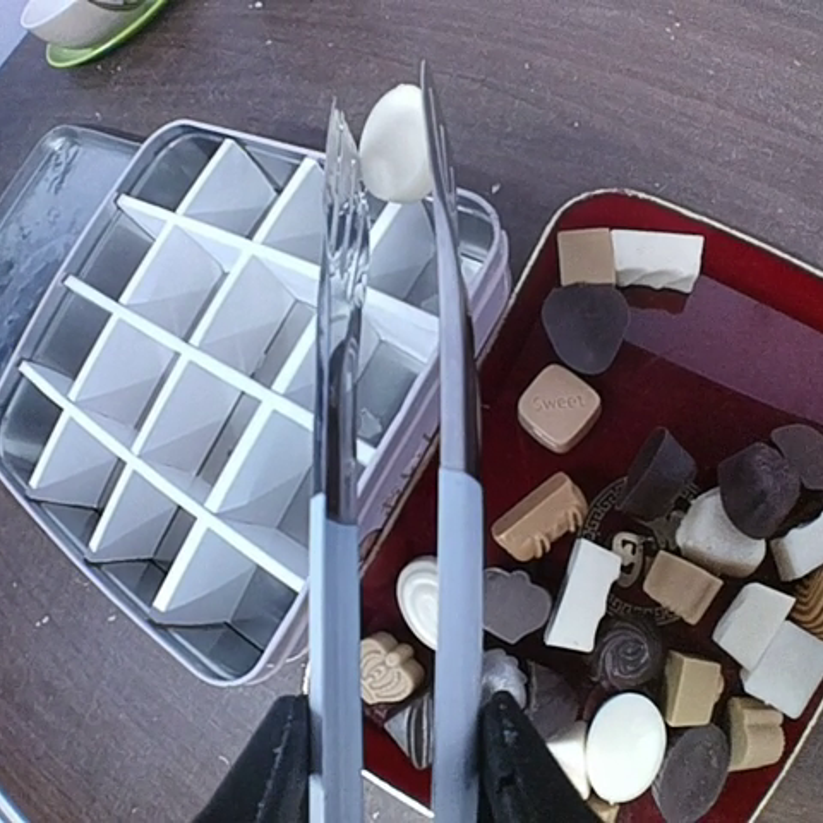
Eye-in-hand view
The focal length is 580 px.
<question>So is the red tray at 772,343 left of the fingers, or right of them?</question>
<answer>Right</answer>
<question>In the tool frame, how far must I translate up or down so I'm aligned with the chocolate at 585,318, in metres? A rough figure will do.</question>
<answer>Up 0.04 m</answer>
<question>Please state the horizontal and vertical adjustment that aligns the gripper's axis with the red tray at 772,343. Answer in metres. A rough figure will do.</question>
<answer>Right 0.15 m, up 0.03 m</answer>
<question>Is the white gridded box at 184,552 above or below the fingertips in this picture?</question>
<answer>Above</answer>
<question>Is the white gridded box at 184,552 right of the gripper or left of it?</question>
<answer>Left</answer>
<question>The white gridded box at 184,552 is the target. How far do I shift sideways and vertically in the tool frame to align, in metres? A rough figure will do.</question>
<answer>Left 0.07 m, down 0.03 m</answer>
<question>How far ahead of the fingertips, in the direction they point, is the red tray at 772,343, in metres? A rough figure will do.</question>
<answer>Roughly 0.12 m</answer>
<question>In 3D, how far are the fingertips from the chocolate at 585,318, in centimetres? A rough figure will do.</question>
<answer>Roughly 15 cm</answer>
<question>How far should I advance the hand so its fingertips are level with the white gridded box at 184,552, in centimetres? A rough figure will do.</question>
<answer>Roughly 9 cm</answer>
